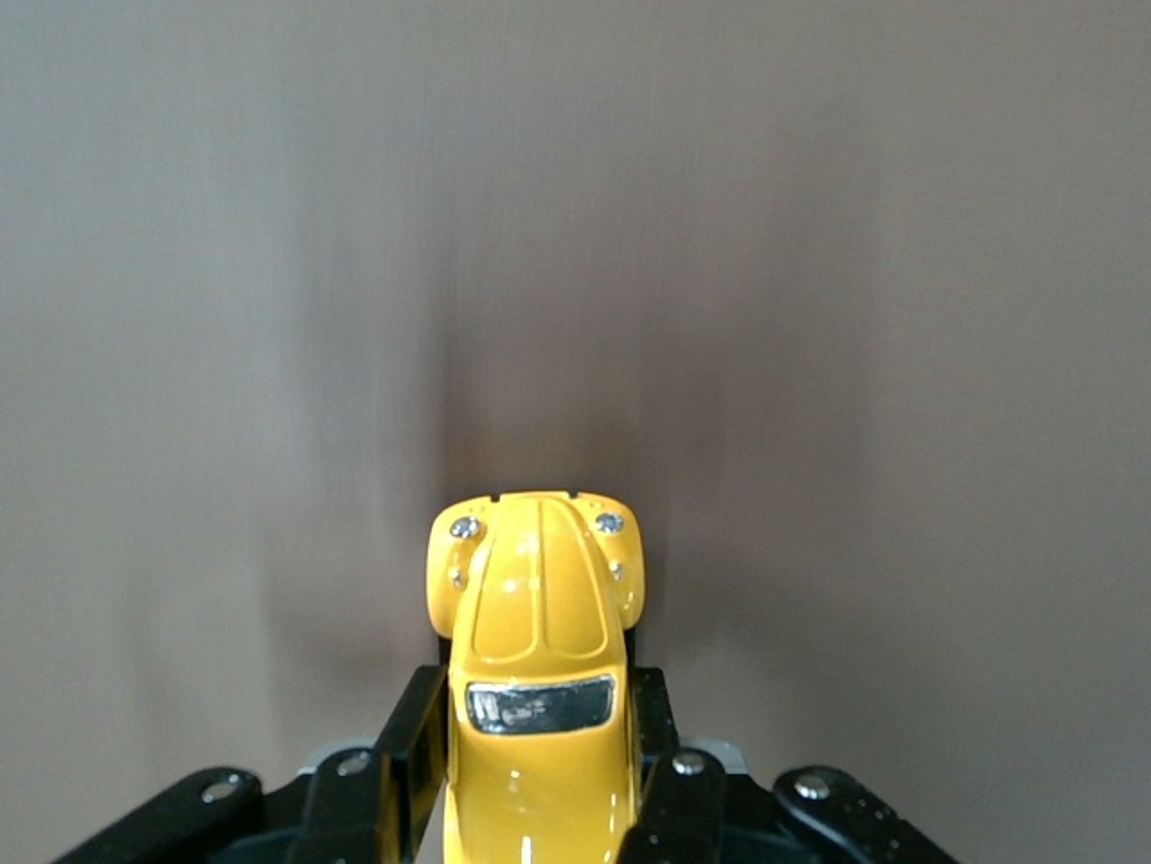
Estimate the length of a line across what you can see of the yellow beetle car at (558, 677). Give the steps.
Physical size: about 3.6 cm
Opposite edges: (450, 677), (626, 677)
Size in pixels = 626 - 450 = 176 px
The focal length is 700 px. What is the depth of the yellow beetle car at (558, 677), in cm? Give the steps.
Depth = focal length * physical size / size in pixels = 700 * 3.6 / 176 = 14.3 cm
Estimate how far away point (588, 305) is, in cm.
16.1
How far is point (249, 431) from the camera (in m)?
0.15
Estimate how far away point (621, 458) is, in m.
0.17
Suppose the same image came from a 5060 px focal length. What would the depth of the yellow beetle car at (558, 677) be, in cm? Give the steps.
Depth = focal length * physical size / size in pixels = 5060 * 3.6 / 176 = 103.5 cm
